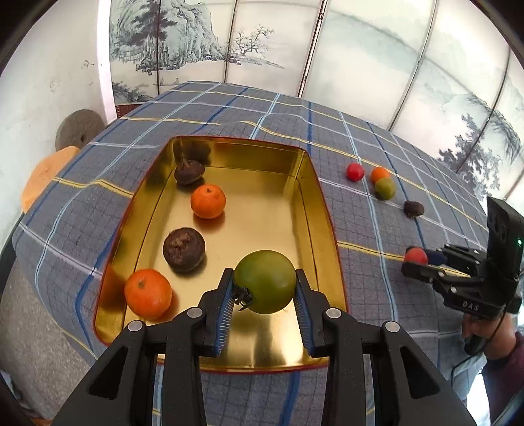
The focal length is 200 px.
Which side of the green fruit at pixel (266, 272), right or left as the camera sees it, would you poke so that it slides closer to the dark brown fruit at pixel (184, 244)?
right
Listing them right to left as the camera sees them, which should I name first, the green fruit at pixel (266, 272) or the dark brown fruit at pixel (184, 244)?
the green fruit
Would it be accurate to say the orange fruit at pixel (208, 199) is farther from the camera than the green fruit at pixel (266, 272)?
yes
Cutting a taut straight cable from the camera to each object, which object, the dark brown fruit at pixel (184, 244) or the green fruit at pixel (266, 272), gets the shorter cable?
the green fruit
